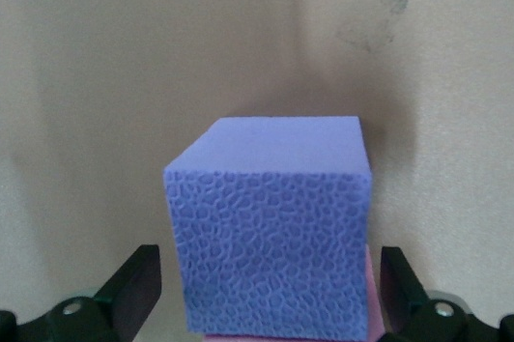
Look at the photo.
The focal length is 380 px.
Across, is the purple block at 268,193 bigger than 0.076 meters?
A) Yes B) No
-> B
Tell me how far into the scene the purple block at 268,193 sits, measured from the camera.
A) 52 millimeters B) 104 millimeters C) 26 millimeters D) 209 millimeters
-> B
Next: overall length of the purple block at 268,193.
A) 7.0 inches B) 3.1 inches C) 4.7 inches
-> B
